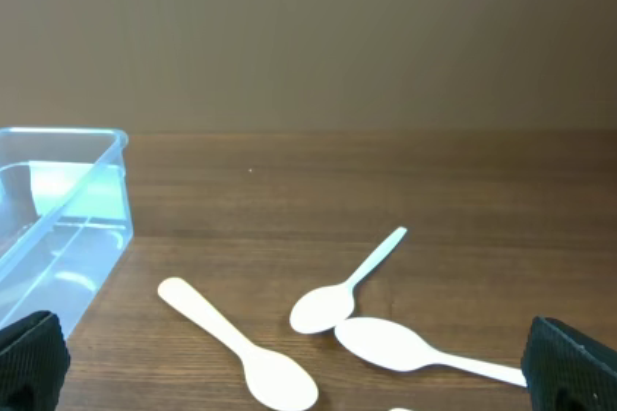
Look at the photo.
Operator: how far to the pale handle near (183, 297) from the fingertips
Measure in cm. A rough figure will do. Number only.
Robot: 29
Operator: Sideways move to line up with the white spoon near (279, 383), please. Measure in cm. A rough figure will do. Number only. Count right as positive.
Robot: -1
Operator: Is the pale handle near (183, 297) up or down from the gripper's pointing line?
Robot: down
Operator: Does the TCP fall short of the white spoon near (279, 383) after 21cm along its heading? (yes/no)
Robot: No.
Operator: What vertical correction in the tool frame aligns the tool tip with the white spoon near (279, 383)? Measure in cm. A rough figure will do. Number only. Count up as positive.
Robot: -17
